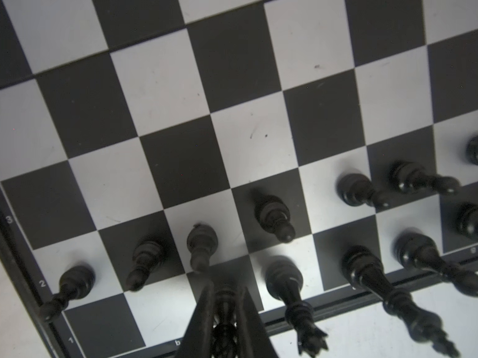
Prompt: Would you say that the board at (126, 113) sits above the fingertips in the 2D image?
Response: yes

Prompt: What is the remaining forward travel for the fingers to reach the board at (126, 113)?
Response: 4.0 cm

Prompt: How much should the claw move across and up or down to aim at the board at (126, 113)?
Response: 4.5 cm left and 7.0 cm up

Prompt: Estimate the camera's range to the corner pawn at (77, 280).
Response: 10.5 cm

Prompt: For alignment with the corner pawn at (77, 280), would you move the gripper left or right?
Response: left

